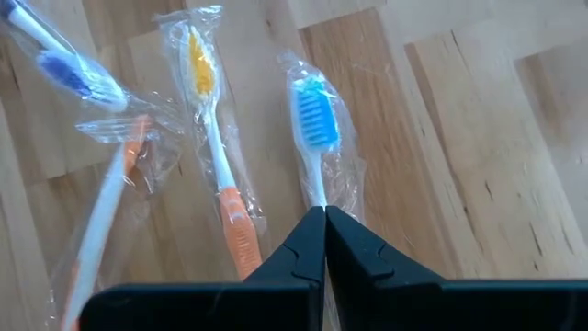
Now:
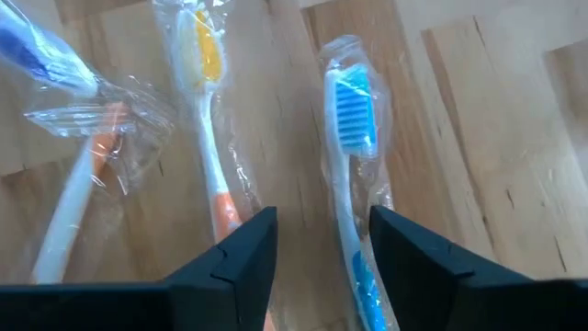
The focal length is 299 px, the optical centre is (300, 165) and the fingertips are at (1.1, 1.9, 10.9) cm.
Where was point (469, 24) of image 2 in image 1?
[447, 36]
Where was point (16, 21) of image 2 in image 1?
[64, 51]
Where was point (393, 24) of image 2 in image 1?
[380, 40]
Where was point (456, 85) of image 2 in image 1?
[437, 91]
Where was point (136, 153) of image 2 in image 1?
[159, 156]
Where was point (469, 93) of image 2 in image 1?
[448, 98]
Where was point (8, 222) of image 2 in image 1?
[55, 217]
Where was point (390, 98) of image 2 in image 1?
[378, 104]
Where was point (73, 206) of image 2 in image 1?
[109, 202]
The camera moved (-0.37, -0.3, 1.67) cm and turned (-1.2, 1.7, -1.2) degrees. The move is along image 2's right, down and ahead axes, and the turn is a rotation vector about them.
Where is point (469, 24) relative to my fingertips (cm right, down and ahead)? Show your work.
Same point in image 1: (447, 36)
Lens distortion: small
With the camera's turn undone = (447, 36) rotated by (1.2, -1.7, 1.2) degrees = (440, 33)
Shift in x = 440 - 469 = -29 px
Pixels from centre = 440 - 300 = 140 px
Depth = (focal length · move right - pixels from centre · move ahead) / shift = (299 · (-0.37) - 140 · 1.67) / (-29) = (-110.63 - 233.8) / (-29) = -344.43 / (-29) = 11.9 cm
Right of the camera = (x - centre x) · depth / focal length = (469 - 300) · 11.9 / 299 = 6.7 cm
Down from the camera = (y - centre y) · depth / focal length = (24 - 165) · 11.9 / 299 = -5.6 cm
From the fingertips = (right, down, depth) - fingertips = (6.7, -5.6, 11.9) - (1.1, 1.9, 10.9) = (5.6, -7.5, 1.0) cm
If I closed now, would that point be between the fingertips? no
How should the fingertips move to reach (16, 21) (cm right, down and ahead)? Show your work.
Same point in image 1: (64, 51)
Lens distortion: small
With the camera's turn undone = (64, 51) rotated by (1.2, -1.7, 1.2) degrees = (50, 36)
Shift in x = 50 - 16 = 34 px
Pixels from centre = 50 - 300 = -250 px
Depth = (focal length · move right - pixels from centre · move ahead) / shift = (299 · (-0.37) - (-250) · 1.67) / 34 = (-110.63 - (-417.5)) / 34 = 306.87 / 34 = 9.0 cm
Right of the camera = (x - centre x) · depth / focal length = (16 - 300) · 9.0 / 299 = -8.5 cm
Down from the camera = (y - centre y) · depth / focal length = (21 - 165) · 9.0 / 299 = -4.3 cm
From the fingertips = (right, down, depth) - fingertips = (-8.5, -4.3, 9.0) - (1.1, 1.9, 10.9) = (-9.6, -6.2, -1.9) cm
If I closed now, would that point be between the fingertips? no
